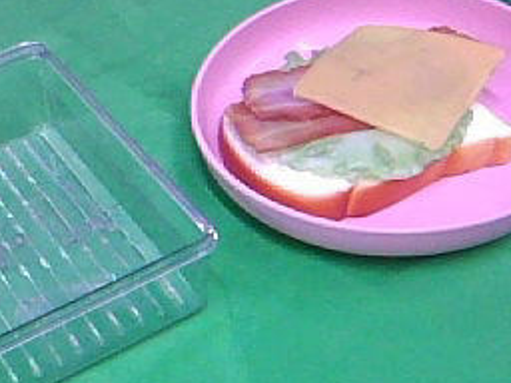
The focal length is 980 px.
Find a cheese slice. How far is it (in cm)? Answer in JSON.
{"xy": [408, 82], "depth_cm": 51.8}
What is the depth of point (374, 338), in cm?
45.1
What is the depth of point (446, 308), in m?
0.46
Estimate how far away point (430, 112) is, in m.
0.51
